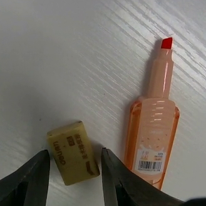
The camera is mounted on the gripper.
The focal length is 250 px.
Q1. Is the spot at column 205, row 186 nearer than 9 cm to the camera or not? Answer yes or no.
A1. no

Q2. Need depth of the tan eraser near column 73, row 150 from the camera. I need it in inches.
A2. ~5 in

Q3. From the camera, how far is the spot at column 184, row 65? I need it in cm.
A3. ~14 cm

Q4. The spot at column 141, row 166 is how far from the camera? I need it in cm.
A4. ~14 cm

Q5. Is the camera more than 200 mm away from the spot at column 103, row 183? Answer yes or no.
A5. no

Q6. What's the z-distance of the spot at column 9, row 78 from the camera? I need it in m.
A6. ~0.13 m

